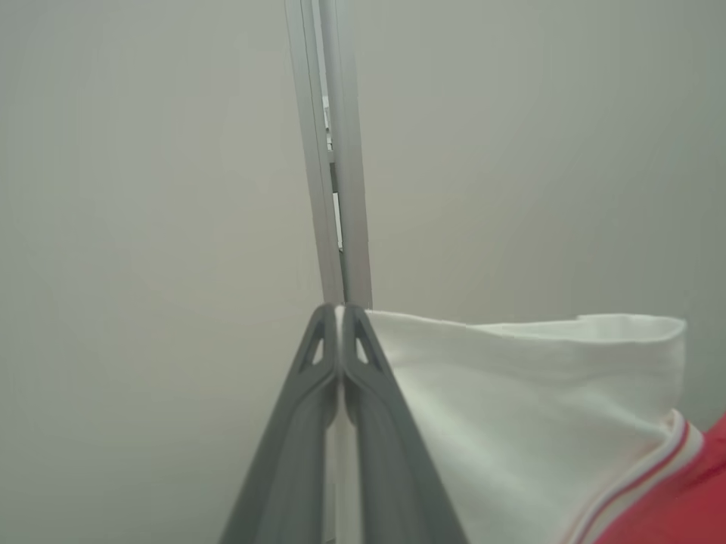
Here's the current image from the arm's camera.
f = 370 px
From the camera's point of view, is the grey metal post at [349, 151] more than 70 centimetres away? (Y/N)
N
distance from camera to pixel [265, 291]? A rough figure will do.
About 47 centimetres
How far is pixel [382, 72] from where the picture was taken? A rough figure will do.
About 46 centimetres
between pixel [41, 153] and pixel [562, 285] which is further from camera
Pixel [562, 285]
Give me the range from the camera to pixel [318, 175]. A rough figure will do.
About 46 centimetres
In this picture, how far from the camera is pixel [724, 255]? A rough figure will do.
About 79 centimetres
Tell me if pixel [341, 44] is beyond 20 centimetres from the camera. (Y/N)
Y
